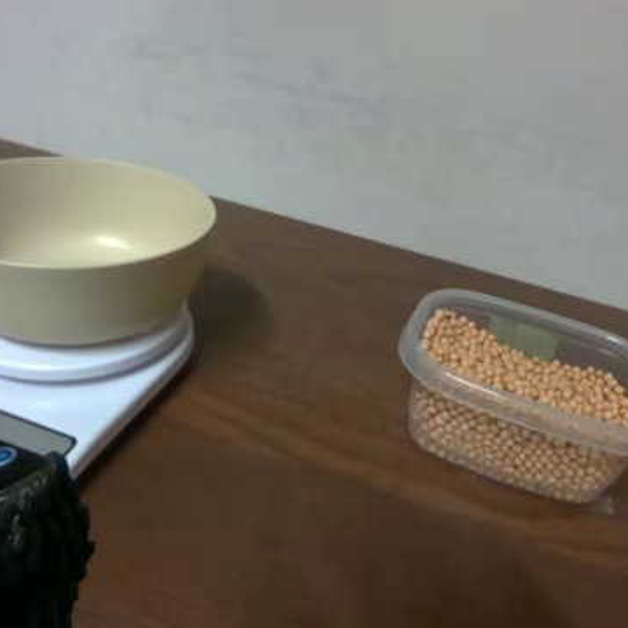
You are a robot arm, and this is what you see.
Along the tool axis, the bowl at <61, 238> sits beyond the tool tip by 31.1 centimetres.
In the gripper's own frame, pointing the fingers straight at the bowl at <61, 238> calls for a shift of 20.8 centimetres to the left and 4.7 centimetres down.
